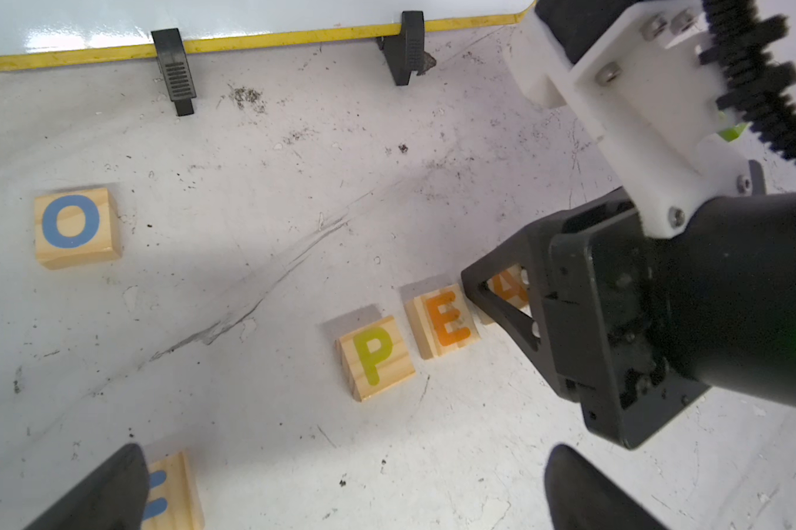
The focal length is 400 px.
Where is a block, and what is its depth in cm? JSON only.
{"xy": [76, 217], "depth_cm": 17.9}
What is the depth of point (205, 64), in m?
0.24
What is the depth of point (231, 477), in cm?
17.4
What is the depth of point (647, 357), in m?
0.13
